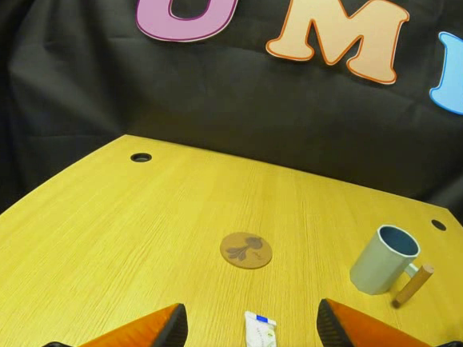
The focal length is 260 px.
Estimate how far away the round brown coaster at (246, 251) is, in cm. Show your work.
Actual size: about 7.9 cm
Edge pixels: (221, 250), (270, 250)
Size in pixels = 270 - 221 = 49 px
Distance from the camera = focal length * actual size / size in pixels = 260 * 7.9 / 49 = 41.9 cm
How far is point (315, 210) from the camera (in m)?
0.55
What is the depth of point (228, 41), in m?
0.52
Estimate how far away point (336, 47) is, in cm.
50.9
